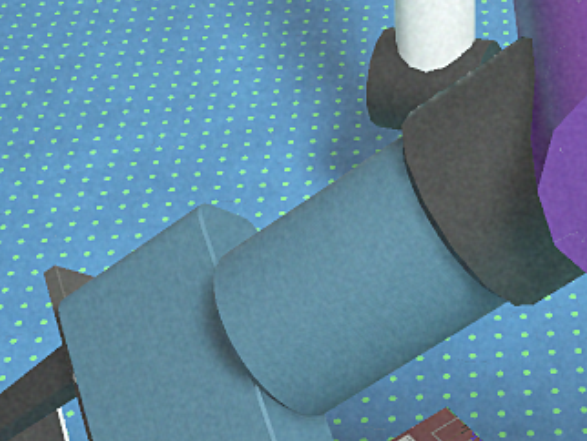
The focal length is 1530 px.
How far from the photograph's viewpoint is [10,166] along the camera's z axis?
1.147m

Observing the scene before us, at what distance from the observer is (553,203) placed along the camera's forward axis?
0.374 meters

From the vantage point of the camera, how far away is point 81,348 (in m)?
0.482

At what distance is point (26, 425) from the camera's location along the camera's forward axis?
20.18 inches

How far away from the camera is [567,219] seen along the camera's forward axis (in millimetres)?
377
